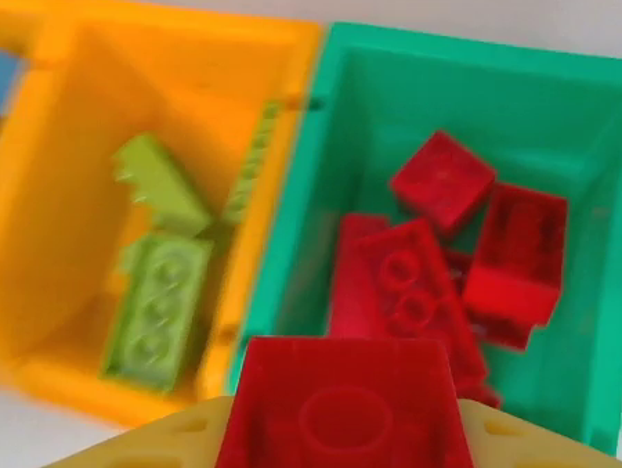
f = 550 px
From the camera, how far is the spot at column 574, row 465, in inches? Around 2.6 in.
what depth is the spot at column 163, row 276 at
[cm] It's 24.3 cm away.
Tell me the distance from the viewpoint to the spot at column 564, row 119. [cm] The camera is 20.1 cm from the spot at column 564, row 119.
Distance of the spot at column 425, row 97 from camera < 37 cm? yes
